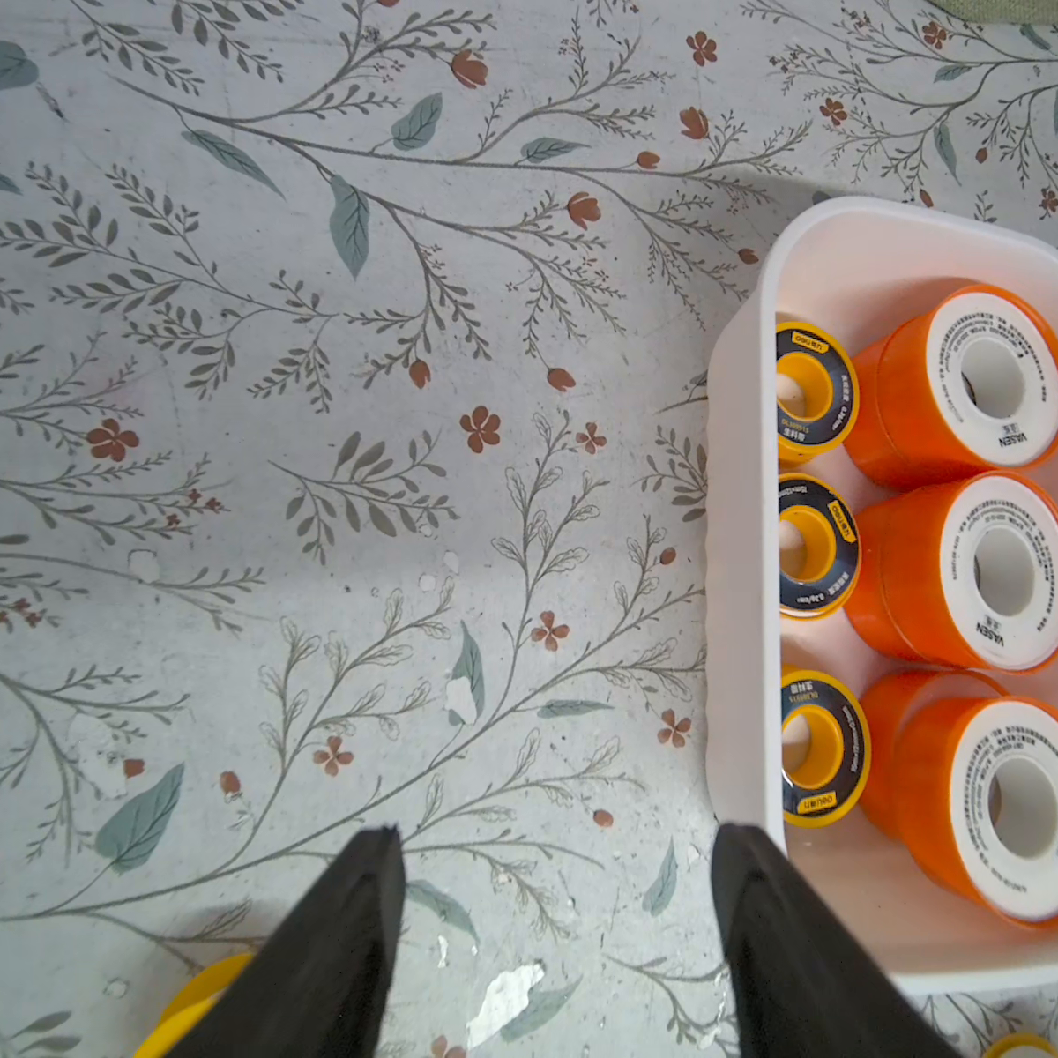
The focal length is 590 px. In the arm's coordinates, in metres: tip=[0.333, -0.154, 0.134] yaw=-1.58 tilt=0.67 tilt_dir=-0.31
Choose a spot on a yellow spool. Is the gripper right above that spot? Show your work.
Yellow spool: pixel (817, 376)
Spot straight below the gripper: (494, 729)
Error right in the image ~ 0.132 m
Error up in the image ~ 0.132 m
Image right, in the arm's axes = (cos(yaw), sin(yaw)) = (cos(-1.58), sin(-1.58)) = (-0.009, -1.000)
Image up, in the arm's axes = (-sin(yaw), cos(yaw)) = (1.000, -0.009)
Move = error right * image right + error up * image up = 0.132 * (-0.009, -1.000) + 0.132 * (1.000, -0.009) = (0.131, -0.133) m
Goal = tip + move = (0.333, -0.154) + (0.131, -0.133) = (0.464, -0.287) m
Length of the move = sqrt(0.131**2 + (-0.133)**2) = 0.187 m
Lined up (within 0.02 m)? 0.187 >= 0.02, so no
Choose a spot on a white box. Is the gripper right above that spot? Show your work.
White box: pixel (864, 262)
Spot straight below the gripper: (494, 729)
Error right in the image ~ 0.140 m
Error up in the image ~ 0.169 m
Image right, in the arm's axes = (cos(yaw), sin(yaw)) = (cos(-1.58), sin(-1.58)) = (-0.009, -1.000)
Image up, in the arm's axes = (-sin(yaw), cos(yaw)) = (1.000, -0.009)
Move = error right * image right + error up * image up = 0.140 * (-0.009, -1.000) + 0.169 * (1.000, -0.009) = (0.168, -0.142) m
Goal = tip + move = (0.333, -0.154) + (0.168, -0.142) = (0.501, -0.296) m
Length of the move = sqrt(0.168**2 + (-0.142)**2) = 0.220 m
Lined up (within 0.02 m)? 0.220 >= 0.02, so no
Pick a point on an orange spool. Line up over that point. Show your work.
Orange spool: pixel (964, 380)
Spot straight below the gripper: (494, 729)
Error right in the image ~ 0.189 m
Error up in the image ~ 0.129 m
Image right, in the arm's axes = (cos(yaw), sin(yaw)) = (cos(-1.58), sin(-1.58)) = (-0.009, -1.000)
Image up, in the arm's axes = (-sin(yaw), cos(yaw)) = (1.000, -0.009)
Move = error right * image right + error up * image up = 0.189 * (-0.009, -1.000) + 0.129 * (1.000, -0.009) = (0.127, -0.190) m
Goal = tip + move = (0.333, -0.154) + (0.127, -0.190) = (0.460, -0.344) m
Length of the move = sqrt(0.127**2 + (-0.190)**2) = 0.229 m
Lined up to begin with (within 0.02 m)? 0.229 >= 0.02, so no
